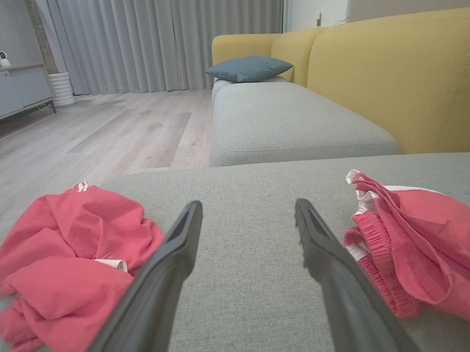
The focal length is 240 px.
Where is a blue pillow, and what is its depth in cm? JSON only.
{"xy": [250, 69], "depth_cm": 160.7}
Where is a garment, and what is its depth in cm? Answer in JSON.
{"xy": [435, 255], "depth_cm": 17.1}
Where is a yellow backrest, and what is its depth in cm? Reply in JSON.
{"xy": [439, 72], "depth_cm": 59.6}
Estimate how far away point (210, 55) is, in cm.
335.5
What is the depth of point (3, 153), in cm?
154.0
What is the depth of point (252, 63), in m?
1.68
